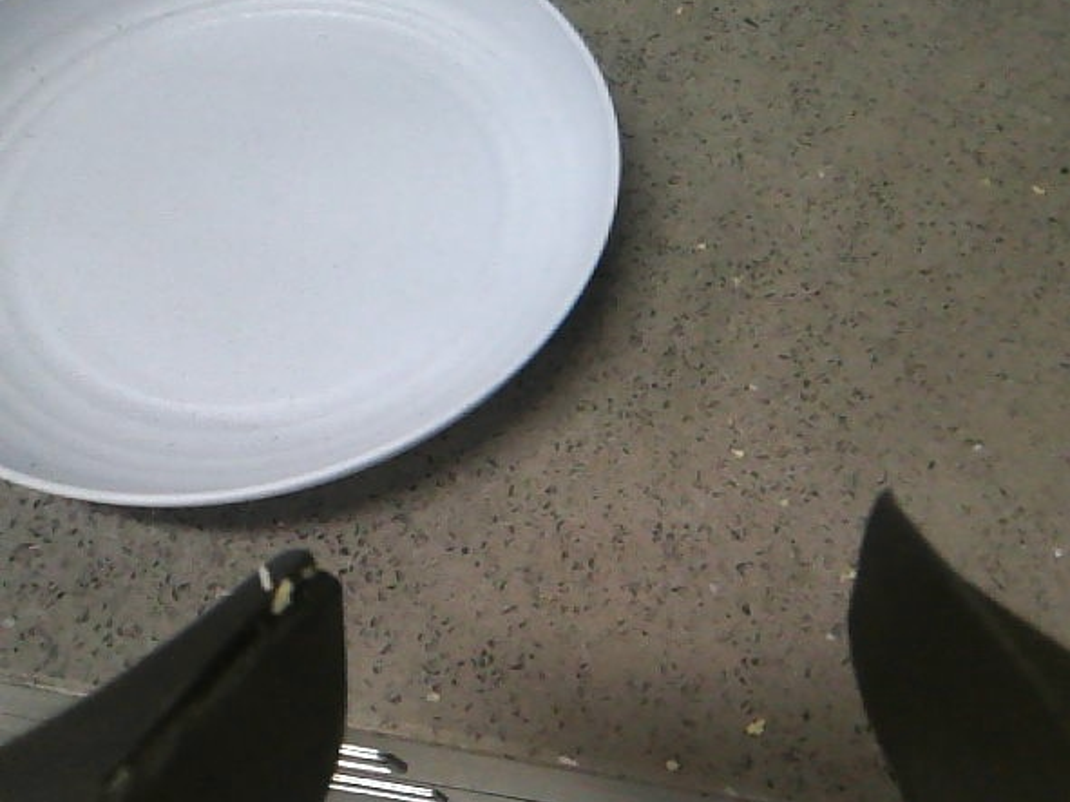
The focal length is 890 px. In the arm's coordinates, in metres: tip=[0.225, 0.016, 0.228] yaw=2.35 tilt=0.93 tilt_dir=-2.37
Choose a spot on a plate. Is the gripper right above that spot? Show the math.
Plate: pixel (312, 183)
Where the gripper would land: (591, 755)
Error right in the image ~ -0.089 m
Error up in the image ~ 0.178 m
Image right, in the arm's axes = (cos(yaw), sin(yaw)) = (cos(2.35), sin(2.35)) = (-0.703, 0.711)
Image up, in the arm's axes = (-sin(yaw), cos(yaw)) = (-0.711, -0.703)
Move = error right * image right + error up * image up = -0.089 * (-0.703, 0.711) + 0.178 * (-0.711, -0.703) = (-0.064, -0.188) m
Target = tip + move = (0.225, 0.016) + (-0.064, -0.188) = (0.161, -0.172) m
Distance to move = sqrt((-0.064)**2 + (-0.188)**2) = 0.199 m
Lined up (within 0.02 m)? 0.199 >= 0.02, so no
